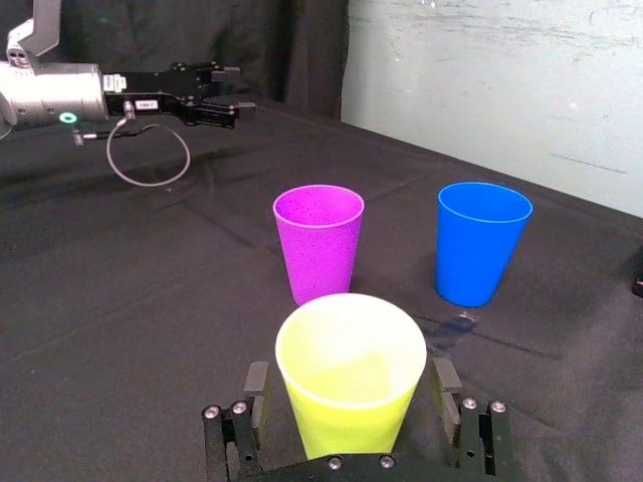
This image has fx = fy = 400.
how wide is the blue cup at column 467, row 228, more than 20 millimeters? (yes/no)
Yes.
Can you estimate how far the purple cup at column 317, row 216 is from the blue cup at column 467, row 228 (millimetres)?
113 millimeters.
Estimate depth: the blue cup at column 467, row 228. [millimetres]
264 millimeters.
